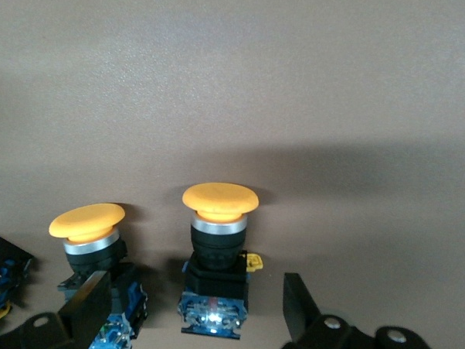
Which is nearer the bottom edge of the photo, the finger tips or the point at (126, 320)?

the point at (126, 320)

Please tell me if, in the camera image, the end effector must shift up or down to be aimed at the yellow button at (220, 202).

up

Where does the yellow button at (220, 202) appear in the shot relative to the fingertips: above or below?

above

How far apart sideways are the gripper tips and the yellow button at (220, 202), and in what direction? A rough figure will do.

11 millimetres right

